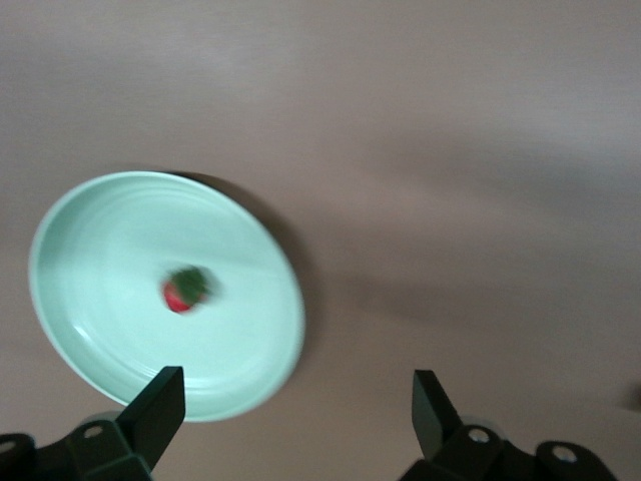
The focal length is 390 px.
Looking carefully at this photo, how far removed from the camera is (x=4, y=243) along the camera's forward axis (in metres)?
0.299

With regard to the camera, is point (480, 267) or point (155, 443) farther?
point (480, 267)

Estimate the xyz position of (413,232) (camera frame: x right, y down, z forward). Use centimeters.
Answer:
(6.2, -0.8, 26.8)

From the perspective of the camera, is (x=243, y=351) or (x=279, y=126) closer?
(x=279, y=126)

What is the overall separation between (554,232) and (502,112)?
0.089 metres

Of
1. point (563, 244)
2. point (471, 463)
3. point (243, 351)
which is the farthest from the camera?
point (243, 351)

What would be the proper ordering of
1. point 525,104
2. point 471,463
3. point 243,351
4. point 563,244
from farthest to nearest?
point 243,351, point 563,244, point 525,104, point 471,463

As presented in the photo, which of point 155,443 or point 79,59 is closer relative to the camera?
point 155,443

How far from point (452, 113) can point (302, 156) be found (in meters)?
0.098

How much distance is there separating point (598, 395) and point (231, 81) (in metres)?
0.353

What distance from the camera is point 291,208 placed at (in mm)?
269

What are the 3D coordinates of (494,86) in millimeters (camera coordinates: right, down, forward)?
(103, -96, 234)

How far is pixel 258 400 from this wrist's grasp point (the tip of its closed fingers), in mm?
144

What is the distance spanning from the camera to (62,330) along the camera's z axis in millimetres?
295

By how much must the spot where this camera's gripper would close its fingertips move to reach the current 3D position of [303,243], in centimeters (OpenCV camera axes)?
(-0.4, -6.4, 11.2)

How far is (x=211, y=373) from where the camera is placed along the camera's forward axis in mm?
311

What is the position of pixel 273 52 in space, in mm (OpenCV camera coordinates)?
(-31, -119, 238)

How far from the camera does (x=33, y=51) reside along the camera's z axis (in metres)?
0.250

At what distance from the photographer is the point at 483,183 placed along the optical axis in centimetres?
25.3

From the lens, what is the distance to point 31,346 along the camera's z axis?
1.081ft

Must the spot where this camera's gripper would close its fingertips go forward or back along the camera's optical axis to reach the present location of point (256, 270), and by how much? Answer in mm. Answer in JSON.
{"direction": "forward", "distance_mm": 116}

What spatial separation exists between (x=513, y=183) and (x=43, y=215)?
13.22 inches

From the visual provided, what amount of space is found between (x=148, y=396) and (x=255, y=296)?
0.163 m

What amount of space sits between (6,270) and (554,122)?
16.22 inches

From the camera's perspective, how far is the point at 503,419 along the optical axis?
1.024 feet

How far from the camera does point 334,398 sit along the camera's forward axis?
12.57 inches

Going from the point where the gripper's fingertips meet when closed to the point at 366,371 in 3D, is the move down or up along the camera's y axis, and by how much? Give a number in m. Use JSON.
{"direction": "down", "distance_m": 0.038}
